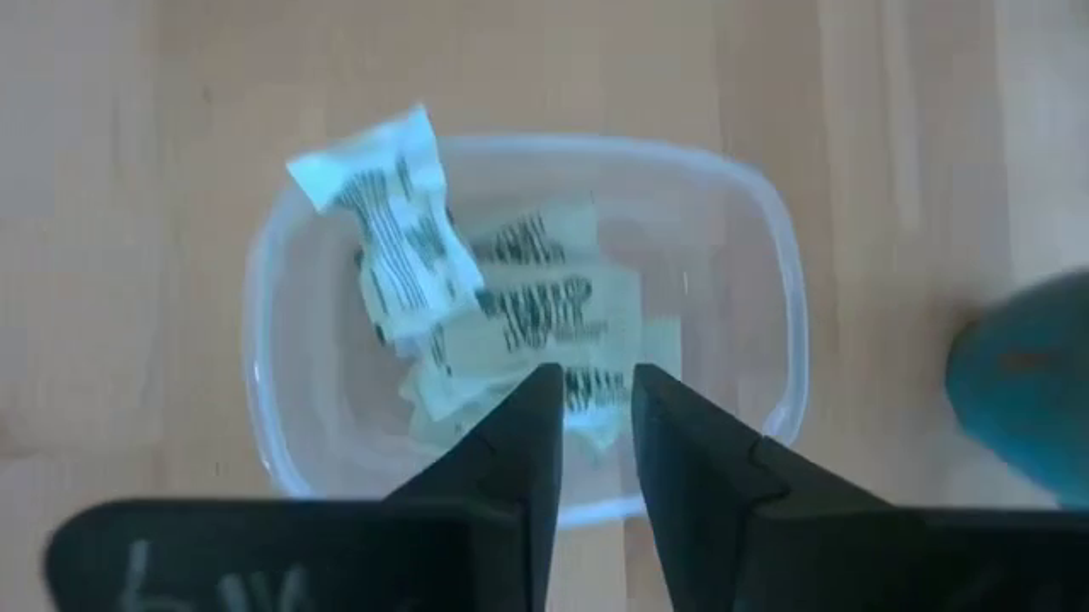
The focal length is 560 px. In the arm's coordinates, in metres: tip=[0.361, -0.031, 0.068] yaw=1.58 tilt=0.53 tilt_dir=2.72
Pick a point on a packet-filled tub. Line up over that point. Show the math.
Packet-filled tub: at (775, 255)
Where the gripper would land: (520, 387)
Gap right in the image ≈ 0.098 m
Gap up in the image ≈ 0.049 m
Image right, in the arm's axes = (cos(yaw), sin(yaw)) = (cos(1.58), sin(1.58)) = (-0.009, 1.000)
Image up, in the arm's axes = (-sin(yaw), cos(yaw)) = (-1.000, -0.009)
Move = gap right · image right + gap up · image up = 0.098 · (-0.009, 1.000) + 0.049 · (-1.000, -0.009) = (-0.050, 0.098) m
Goal = tip + move = (0.361, -0.031) + (-0.050, 0.098) = (0.311, 0.067) m
Length of the move = √((-0.050)² + 0.098²) = 0.110 m
Lined up to begin with (within 0.02 m)? 0.110 ≥ 0.02, so no
